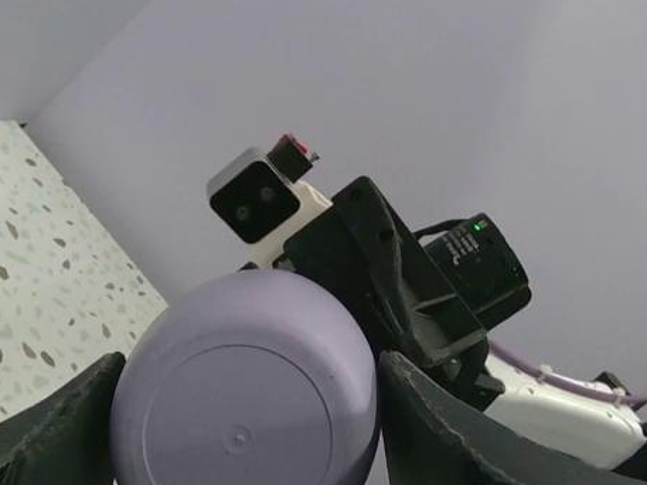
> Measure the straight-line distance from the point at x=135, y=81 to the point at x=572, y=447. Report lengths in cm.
74.4 cm
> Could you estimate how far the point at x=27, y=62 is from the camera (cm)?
70.7 cm
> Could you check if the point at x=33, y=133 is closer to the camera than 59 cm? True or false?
false
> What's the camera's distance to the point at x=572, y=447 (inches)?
18.2 in
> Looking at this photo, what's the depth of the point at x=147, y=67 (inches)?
32.5 in
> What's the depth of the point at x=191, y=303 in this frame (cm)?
12.0 cm
